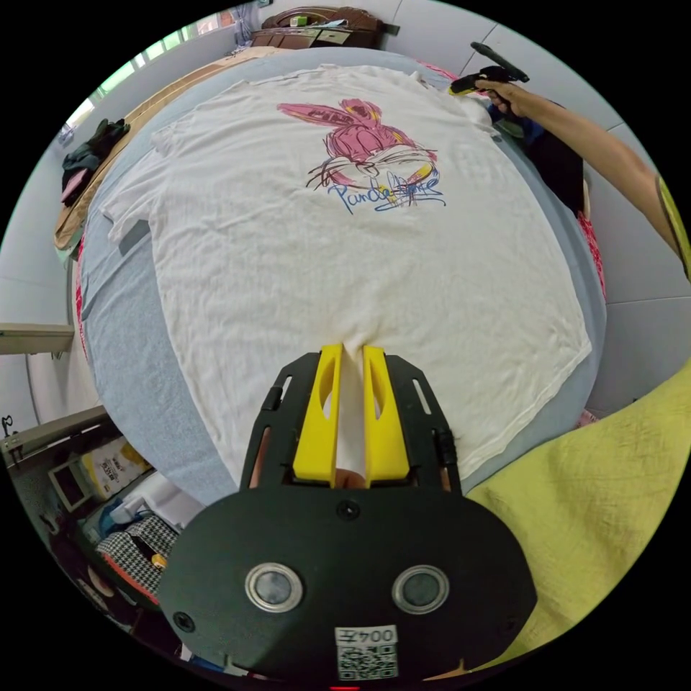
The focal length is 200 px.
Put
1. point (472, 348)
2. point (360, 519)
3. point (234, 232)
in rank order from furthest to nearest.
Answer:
point (472, 348) > point (234, 232) > point (360, 519)

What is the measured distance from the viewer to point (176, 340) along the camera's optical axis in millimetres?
158

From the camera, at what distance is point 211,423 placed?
0.16m

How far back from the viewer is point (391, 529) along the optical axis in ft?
0.13

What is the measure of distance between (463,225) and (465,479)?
1.025ft

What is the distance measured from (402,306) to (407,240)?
7.1cm

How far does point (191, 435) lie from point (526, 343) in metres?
0.41

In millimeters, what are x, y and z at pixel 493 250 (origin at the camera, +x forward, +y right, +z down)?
(195, 179, -126)

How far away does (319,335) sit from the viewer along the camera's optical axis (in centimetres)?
17.4

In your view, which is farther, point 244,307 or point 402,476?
point 244,307

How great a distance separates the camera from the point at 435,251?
0.608ft

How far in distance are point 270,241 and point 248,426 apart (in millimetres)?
175

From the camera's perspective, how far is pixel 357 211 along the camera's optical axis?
17.4 centimetres

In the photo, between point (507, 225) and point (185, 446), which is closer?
point (185, 446)

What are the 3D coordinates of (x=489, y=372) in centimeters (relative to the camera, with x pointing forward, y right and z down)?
(19.7, 15.9, 2.3)

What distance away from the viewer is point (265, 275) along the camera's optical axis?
0.548 ft

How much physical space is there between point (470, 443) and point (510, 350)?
0.403 feet

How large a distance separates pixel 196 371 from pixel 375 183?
269 mm

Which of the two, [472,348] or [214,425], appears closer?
[214,425]

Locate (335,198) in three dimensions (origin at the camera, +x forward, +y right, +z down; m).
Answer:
(0.171, -0.014, -0.156)

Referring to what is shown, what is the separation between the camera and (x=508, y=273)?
7.82 inches

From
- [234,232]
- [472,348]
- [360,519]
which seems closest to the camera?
[360,519]

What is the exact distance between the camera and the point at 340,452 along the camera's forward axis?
0.589 feet
